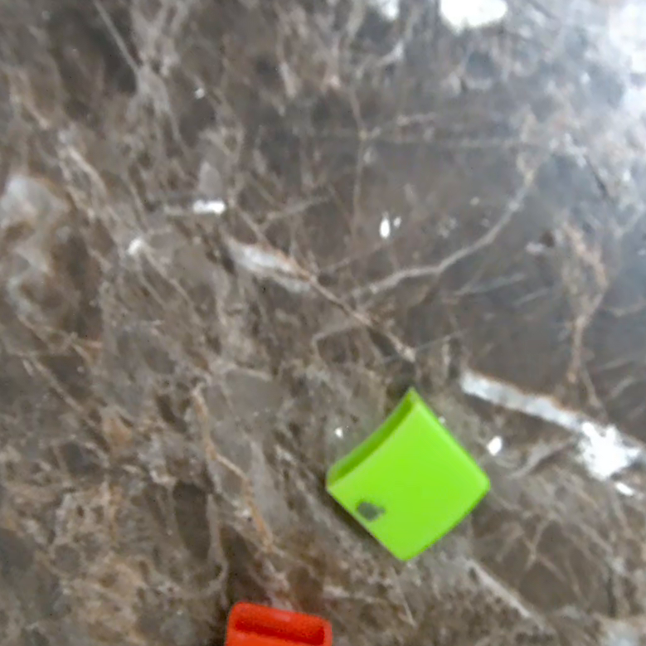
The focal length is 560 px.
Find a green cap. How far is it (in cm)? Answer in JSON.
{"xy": [406, 482], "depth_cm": 8.1}
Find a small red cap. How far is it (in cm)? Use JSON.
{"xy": [279, 644], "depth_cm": 9.1}
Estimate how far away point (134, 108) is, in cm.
8.1
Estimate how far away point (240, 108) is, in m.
0.08
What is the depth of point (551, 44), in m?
0.07
